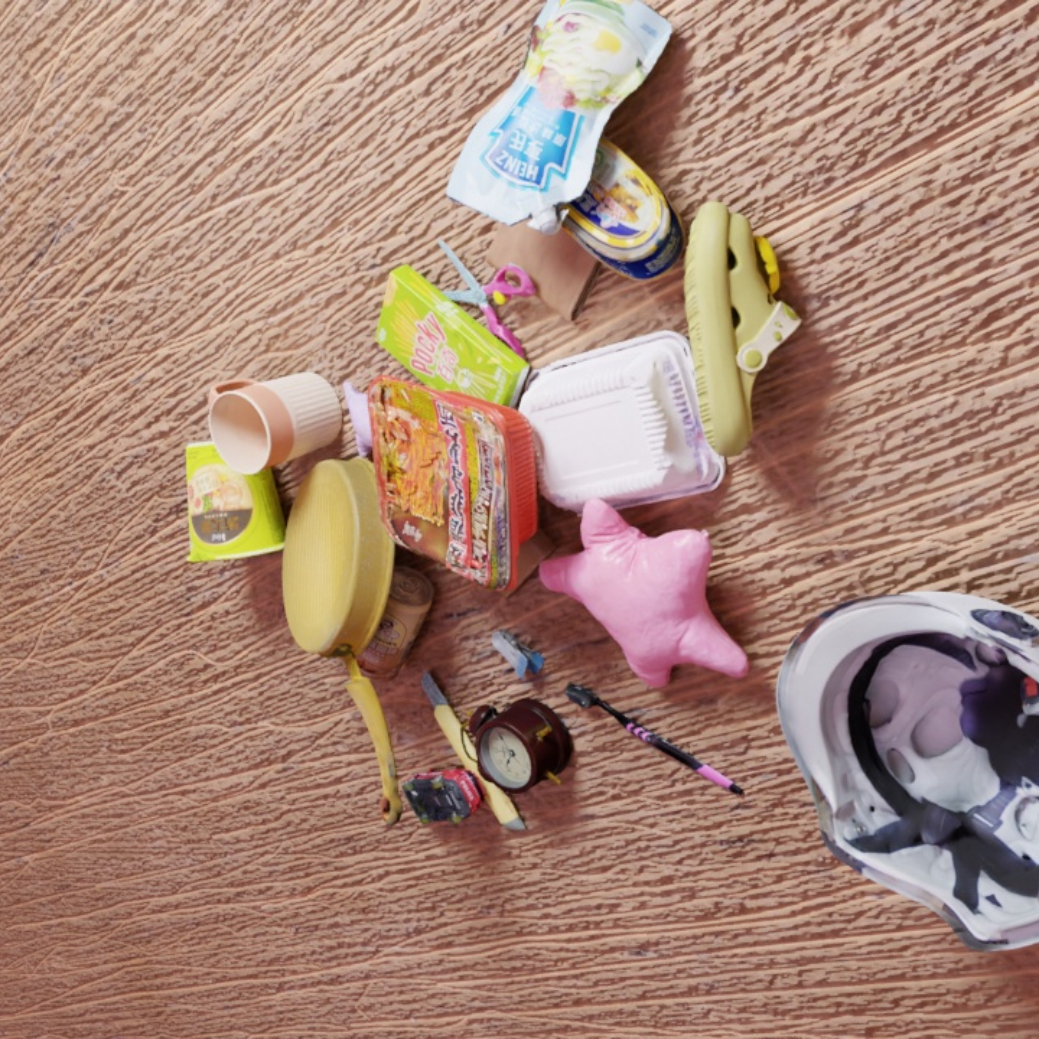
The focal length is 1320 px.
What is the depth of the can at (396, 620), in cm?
133.0
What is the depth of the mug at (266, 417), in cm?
131.3
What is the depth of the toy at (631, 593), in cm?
110.8
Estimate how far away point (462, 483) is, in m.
1.10
